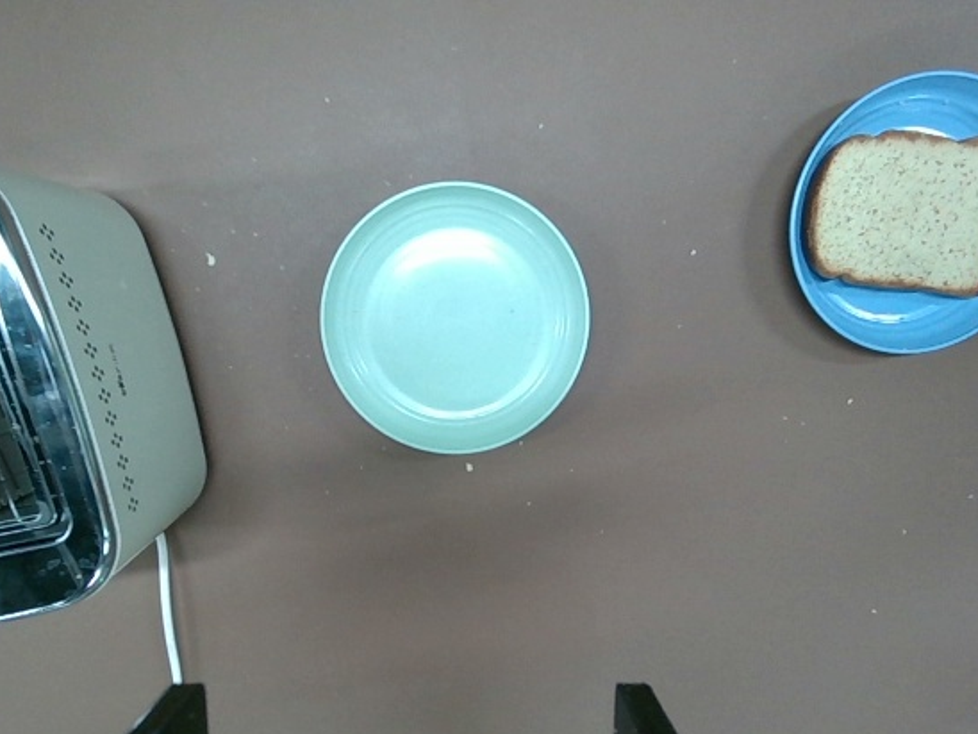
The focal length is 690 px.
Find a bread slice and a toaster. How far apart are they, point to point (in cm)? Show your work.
Bread slice: at (905, 204), depth ≈ 50.1 cm
Toaster: at (29, 334), depth ≈ 34.8 cm
Difference in the image plane ≈ 55.8 cm
Depth difference = 50.1 - 34.8 = 15.3 cm
Distance = √(difference in the image plane² + depth difference²) = √(55.8² + 15.3²) = 57.9 cm
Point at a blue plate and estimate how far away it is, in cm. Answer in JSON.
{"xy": [961, 106], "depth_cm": 50.0}
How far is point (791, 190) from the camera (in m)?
0.518
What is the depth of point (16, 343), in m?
0.348
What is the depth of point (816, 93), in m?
0.504
